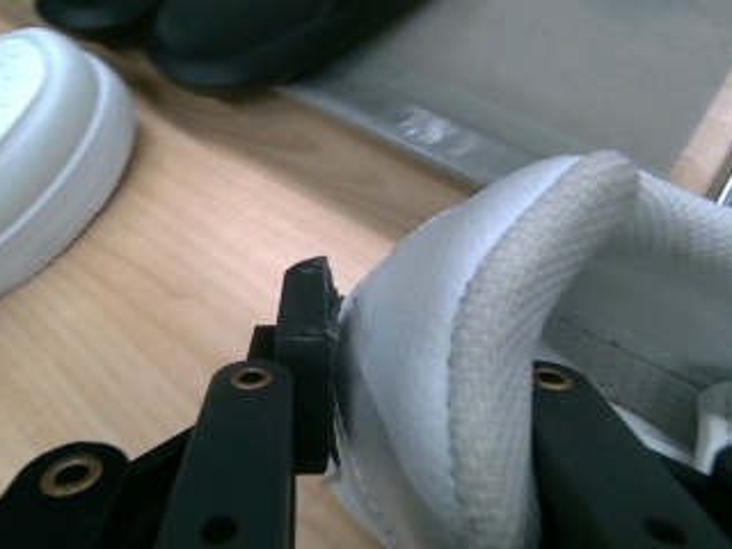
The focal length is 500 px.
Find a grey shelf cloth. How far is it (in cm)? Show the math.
Location: (497, 85)
Endpoints: (284, 92), (717, 92)
Size in pixels = 717 - 284 = 433 px
True size ≈ 20.1 cm
Depth = focal length · true size / size in pixels = 500 · 20.1 / 433 = 23.2 cm
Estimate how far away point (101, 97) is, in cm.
22.6
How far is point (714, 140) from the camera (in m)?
0.214
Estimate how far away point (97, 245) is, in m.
0.236
